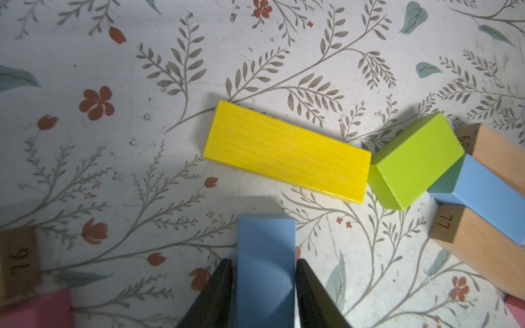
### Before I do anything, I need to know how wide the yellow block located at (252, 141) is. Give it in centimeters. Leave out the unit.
2.8

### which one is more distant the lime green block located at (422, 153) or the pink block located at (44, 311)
lime green block

